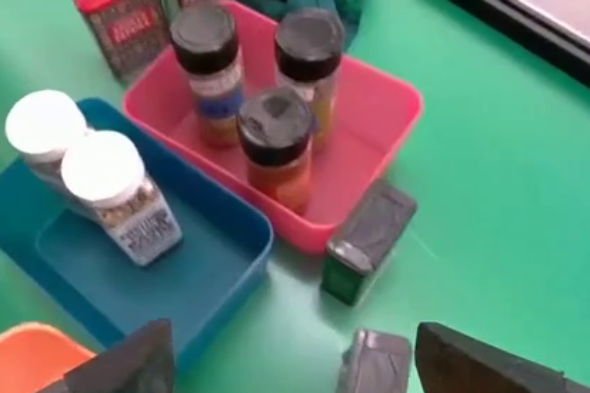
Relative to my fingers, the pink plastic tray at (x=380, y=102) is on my right.
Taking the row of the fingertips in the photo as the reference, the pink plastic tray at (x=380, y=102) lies above it.
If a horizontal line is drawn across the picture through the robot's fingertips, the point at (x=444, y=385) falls below it.
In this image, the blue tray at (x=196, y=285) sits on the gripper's left.
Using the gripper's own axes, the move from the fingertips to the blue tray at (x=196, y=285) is 5.4 centimeters left, 8.5 centimeters down and 22.5 centimeters forward.
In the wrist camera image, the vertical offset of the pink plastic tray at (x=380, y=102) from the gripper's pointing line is 4.5 centimeters up.
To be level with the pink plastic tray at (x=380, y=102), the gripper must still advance 26.2 centimeters.
